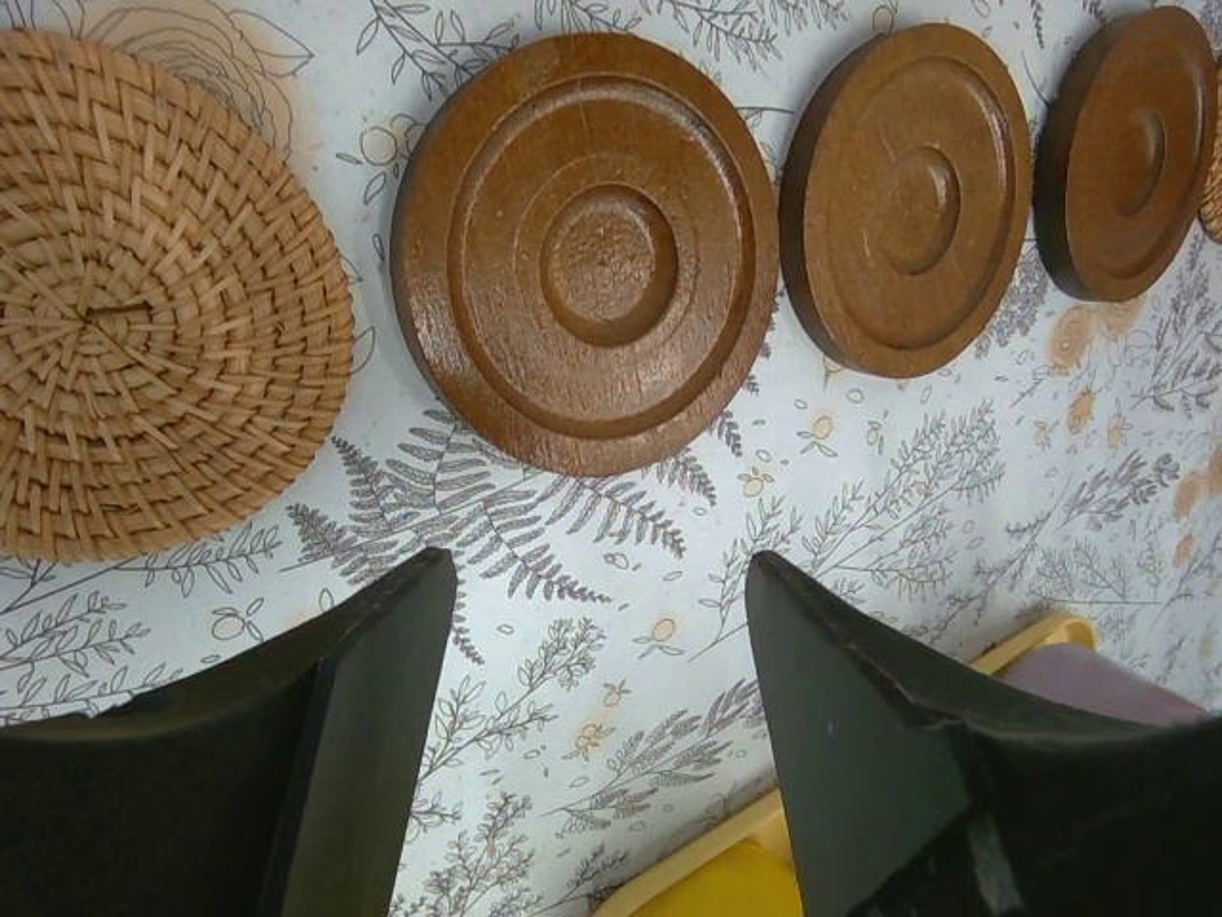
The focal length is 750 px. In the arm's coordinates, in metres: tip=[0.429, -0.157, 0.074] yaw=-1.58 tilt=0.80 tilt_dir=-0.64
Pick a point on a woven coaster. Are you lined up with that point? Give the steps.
Woven coaster: at (176, 325)
Going straight down, the gripper lands at: (484, 488)
Offset right in the image ≈ -0.066 m
Offset up in the image ≈ 0.045 m
Image right, in the arm's axes = (cos(yaw), sin(yaw)) = (cos(-1.58), sin(-1.58)) = (-0.009, -1.000)
Image up, in the arm's axes = (-sin(yaw), cos(yaw)) = (1.000, -0.009)
Move = offset right × image right + offset up × image up = -0.066 × (-0.009, -1.000) + 0.045 × (1.000, -0.009) = (0.046, 0.066) m
Goal = tip + move = (0.429, -0.157) + (0.046, 0.066) = (0.475, -0.091) m
Distance to move = √(0.046² + 0.066²) = 0.080 m
Lined up (within 0.02 m)? 0.080 ≥ 0.02, so no
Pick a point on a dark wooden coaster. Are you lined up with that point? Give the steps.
Dark wooden coaster: at (583, 239)
Going straight down, the gripper lands at: (484, 488)
Offset right in the image ≈ 0.026 m
Offset up in the image ≈ 0.064 m
Image right, in the arm's axes = (cos(yaw), sin(yaw)) = (cos(-1.58), sin(-1.58)) = (-0.009, -1.000)
Image up, in the arm's axes = (-sin(yaw), cos(yaw)) = (1.000, -0.009)
Move = offset right × image right + offset up × image up = 0.026 × (-0.009, -1.000) + 0.064 × (1.000, -0.009) = (0.064, -0.027) m
Goal = tip + move = (0.429, -0.157) + (0.064, -0.027) = (0.493, -0.184) m
Distance to move = √(0.064² + (-0.027)²) = 0.069 m
Lined up (within 0.02 m)? 0.069 ≥ 0.02, so no
